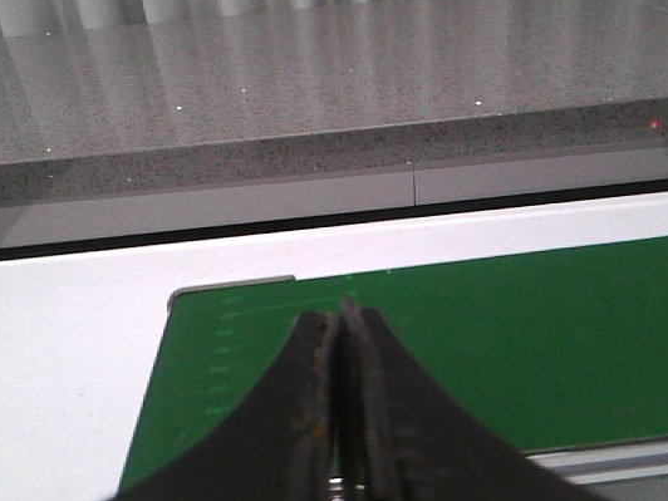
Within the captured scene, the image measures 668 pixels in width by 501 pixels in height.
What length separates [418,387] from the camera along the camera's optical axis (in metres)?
0.085

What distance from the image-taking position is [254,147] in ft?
1.776

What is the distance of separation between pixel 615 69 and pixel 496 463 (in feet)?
2.066

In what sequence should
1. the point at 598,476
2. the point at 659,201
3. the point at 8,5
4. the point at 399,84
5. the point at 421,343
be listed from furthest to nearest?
the point at 8,5 → the point at 399,84 → the point at 659,201 → the point at 421,343 → the point at 598,476

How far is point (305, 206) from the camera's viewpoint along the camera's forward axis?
0.586 m

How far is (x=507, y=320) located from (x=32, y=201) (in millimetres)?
443

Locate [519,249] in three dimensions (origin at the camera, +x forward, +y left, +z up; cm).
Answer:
(52.3, -15.7, 0.1)

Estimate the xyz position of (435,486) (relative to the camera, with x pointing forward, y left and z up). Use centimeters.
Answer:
(6.2, -1.0, -2.3)

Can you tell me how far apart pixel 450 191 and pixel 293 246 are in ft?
0.520

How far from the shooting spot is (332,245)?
21.91 inches

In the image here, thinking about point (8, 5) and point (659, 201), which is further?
point (8, 5)

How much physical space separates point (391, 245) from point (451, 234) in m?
0.056

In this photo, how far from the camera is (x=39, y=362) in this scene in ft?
1.487

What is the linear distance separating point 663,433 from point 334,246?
0.330 metres

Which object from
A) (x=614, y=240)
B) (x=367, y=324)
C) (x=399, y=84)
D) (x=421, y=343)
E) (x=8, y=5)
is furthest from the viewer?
(x=8, y=5)

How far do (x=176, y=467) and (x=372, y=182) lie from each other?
1.704 feet

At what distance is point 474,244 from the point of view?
0.536m

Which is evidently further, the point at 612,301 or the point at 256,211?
the point at 256,211

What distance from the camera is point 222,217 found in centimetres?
58.9

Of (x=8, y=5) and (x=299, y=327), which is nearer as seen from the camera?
(x=299, y=327)

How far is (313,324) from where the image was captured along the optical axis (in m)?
0.108

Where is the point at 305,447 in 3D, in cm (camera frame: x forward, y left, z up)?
(7.1, 0.3, -2.2)

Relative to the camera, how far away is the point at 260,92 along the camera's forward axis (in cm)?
65.7
